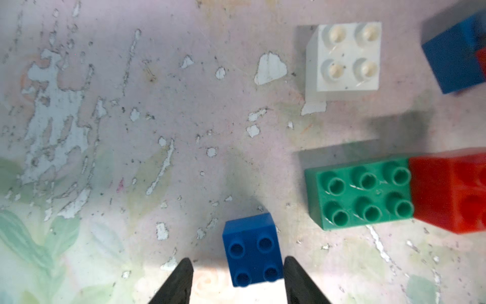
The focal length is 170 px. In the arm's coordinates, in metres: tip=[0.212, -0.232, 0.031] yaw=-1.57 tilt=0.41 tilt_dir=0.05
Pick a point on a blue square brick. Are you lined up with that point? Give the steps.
Blue square brick: pixel (251, 250)
Where the gripper would land: (238, 259)
Gap right in the picture ≈ 0.007 m
Gap up in the picture ≈ 0.006 m
Picture right, in the arm's axes = (cos(yaw), sin(yaw)) = (cos(-1.57), sin(-1.57)) = (0.001, -1.000)
Picture up, in the arm's axes = (-sin(yaw), cos(yaw)) = (1.000, 0.001)
Move = gap right · picture right + gap up · picture up = 0.007 · (0.001, -1.000) + 0.006 · (1.000, 0.001) = (0.006, -0.007) m
Goal = tip + move = (0.212, -0.232) + (0.006, -0.007) = (0.218, -0.239) m
Length of the move = √(0.006² + (-0.007)²) = 0.009 m
Lined up (within 0.02 m)? 0.009 < 0.02, so yes
